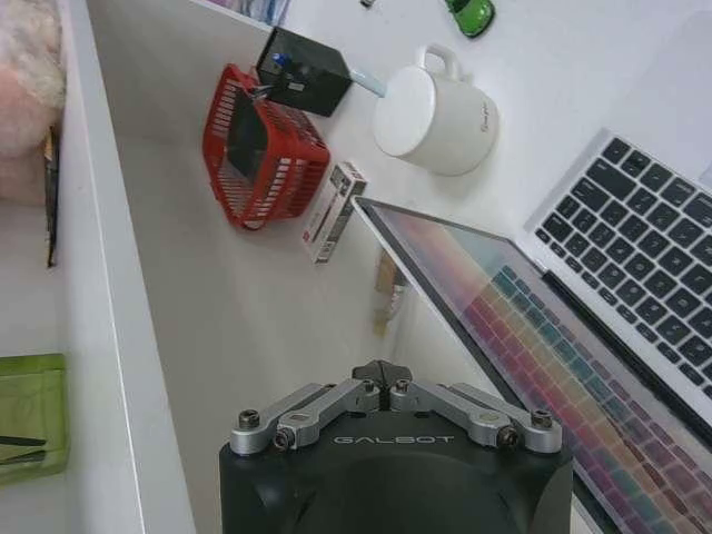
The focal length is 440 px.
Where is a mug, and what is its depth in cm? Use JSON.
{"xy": [435, 117], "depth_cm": 38.8}
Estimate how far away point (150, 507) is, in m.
0.16
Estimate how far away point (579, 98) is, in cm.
37.8
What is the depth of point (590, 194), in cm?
36.0
